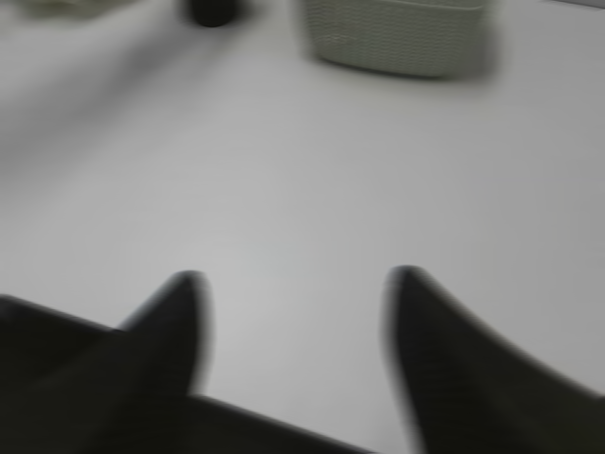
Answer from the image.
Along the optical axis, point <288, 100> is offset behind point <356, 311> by 136 millimetres.
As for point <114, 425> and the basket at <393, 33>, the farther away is the basket at <393, 33>.
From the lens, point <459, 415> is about 77 millimetres away.
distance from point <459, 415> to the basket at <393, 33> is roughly 446 millimetres
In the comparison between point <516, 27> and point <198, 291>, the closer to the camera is point <198, 291>.
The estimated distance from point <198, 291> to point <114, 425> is 48 millimetres.
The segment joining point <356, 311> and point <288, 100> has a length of 243 millimetres.
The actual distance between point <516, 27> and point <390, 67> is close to 188 millimetres.
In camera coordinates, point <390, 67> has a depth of 503 millimetres.
